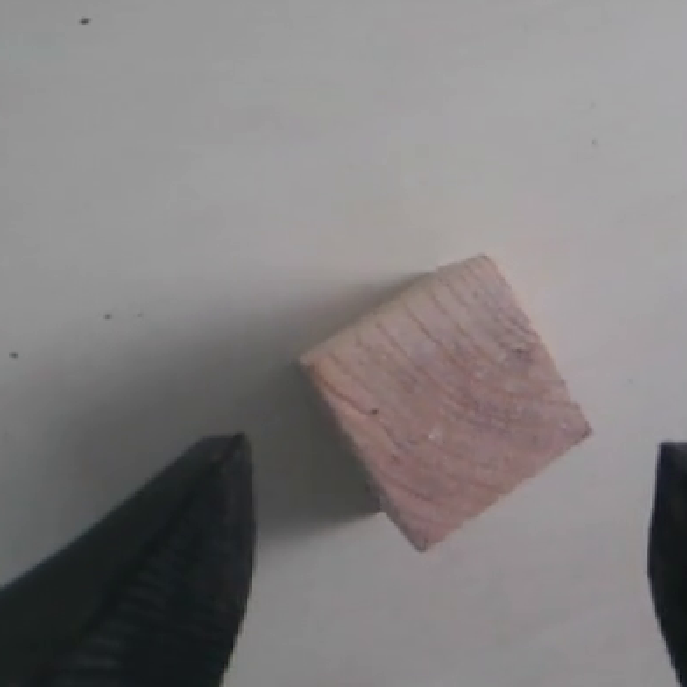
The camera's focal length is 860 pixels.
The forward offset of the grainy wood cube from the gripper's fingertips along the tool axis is 34 mm.
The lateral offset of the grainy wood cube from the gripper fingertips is 4 mm left.
